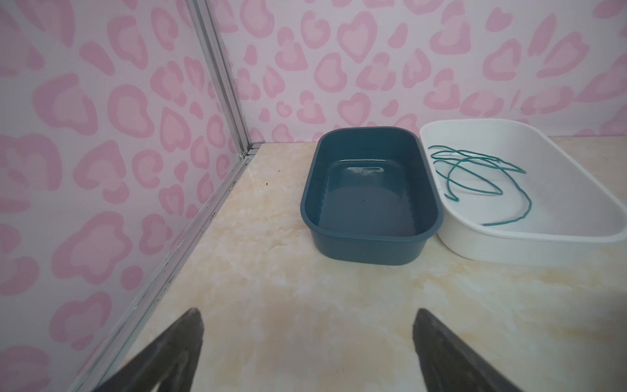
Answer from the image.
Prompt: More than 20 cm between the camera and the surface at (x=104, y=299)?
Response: yes

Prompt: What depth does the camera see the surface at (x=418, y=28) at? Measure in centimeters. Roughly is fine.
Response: 39 cm

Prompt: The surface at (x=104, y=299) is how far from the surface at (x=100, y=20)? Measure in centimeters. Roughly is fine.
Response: 35 cm

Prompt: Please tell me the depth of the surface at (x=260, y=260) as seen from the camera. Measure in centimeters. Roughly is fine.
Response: 31 cm

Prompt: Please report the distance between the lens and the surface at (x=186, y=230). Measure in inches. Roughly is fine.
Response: 17 in

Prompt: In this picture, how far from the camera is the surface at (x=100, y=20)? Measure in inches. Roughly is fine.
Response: 11 in

